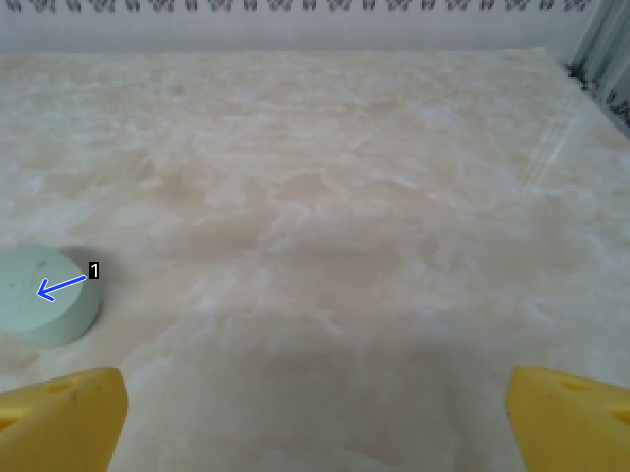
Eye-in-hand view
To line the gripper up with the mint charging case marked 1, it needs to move 5.0 inches to the left.
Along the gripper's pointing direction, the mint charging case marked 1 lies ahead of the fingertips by 3.1 inches.
